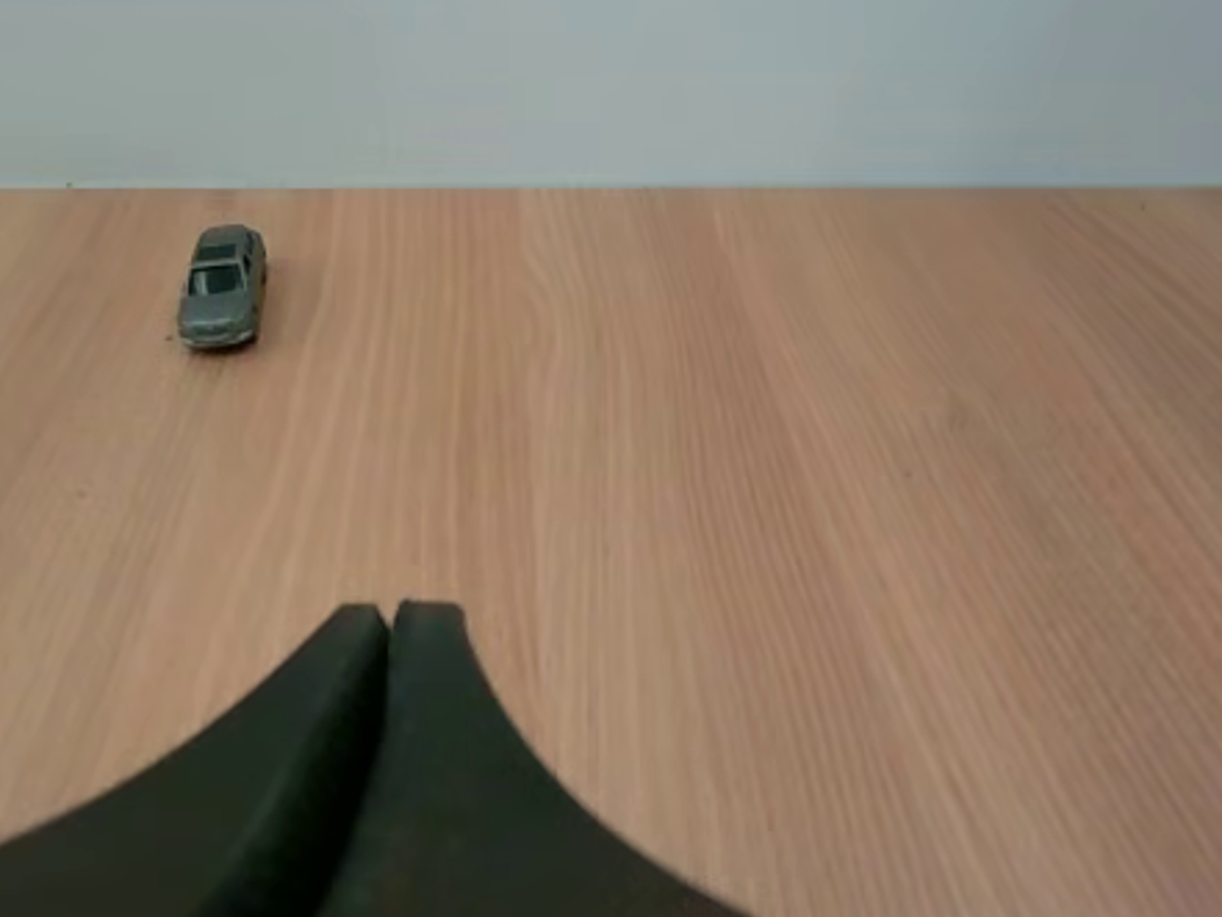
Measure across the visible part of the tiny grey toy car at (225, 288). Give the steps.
Physical size ~ 2.7 cm
Edges: (187, 281), (263, 296)
Size in pixels = sqrt((263 - 187)**2 + (296 - 281)**2) = 77 px
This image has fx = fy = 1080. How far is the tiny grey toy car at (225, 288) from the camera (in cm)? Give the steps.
Distance from the camera = focal length * physical size / size in pixels = 1080 * 2.7 / 77 = 37.9 cm
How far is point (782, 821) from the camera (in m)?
0.23
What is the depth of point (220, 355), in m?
0.38
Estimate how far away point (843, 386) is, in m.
0.37
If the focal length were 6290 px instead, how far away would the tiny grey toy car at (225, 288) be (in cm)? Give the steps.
Distance from the camera = focal length * physical size / size in pixels = 6290 * 2.7 / 77 = 220.6 cm
